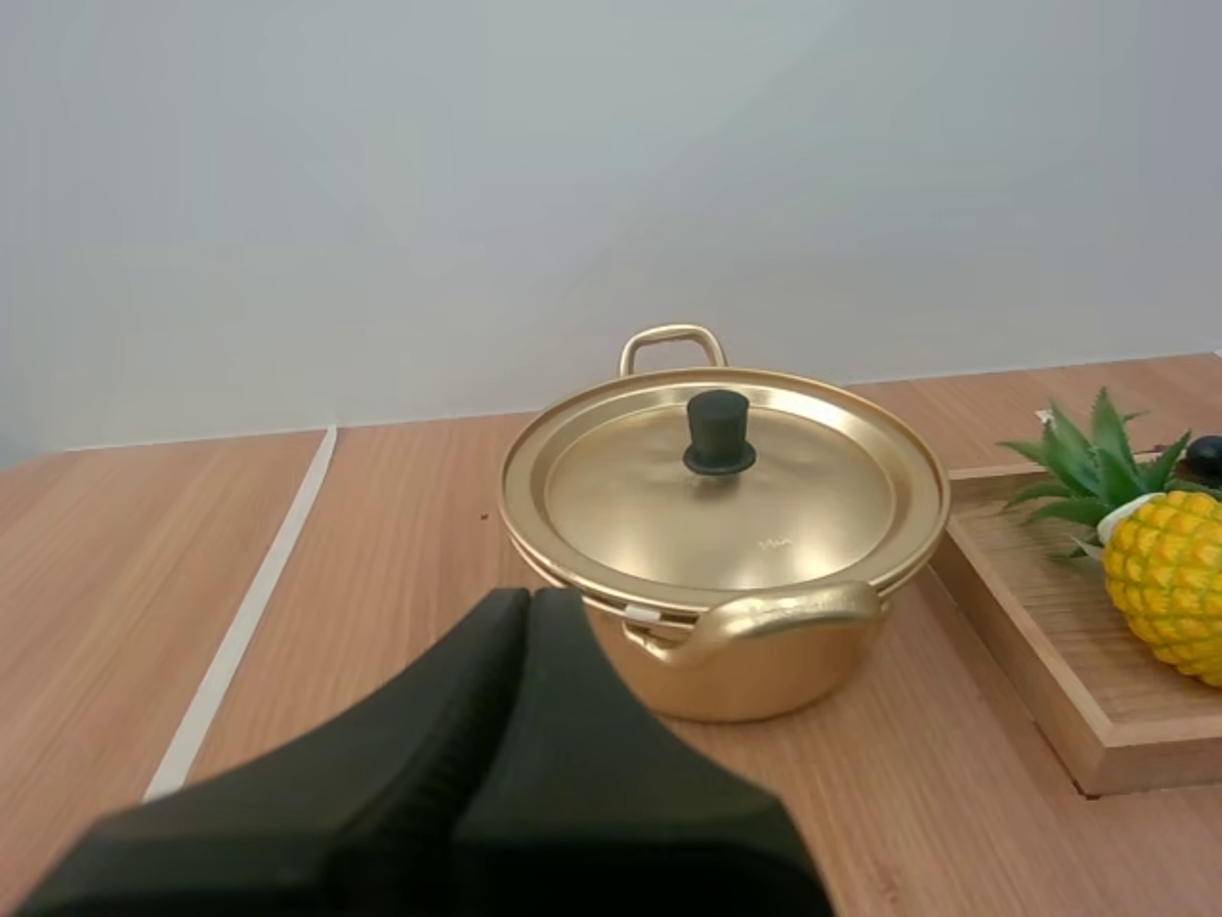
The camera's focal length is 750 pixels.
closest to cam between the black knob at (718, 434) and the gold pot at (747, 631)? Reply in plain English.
The gold pot is nearer the lens.
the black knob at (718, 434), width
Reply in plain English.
Probably around 2.1cm.
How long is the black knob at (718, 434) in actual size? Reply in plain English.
close to 3.3cm
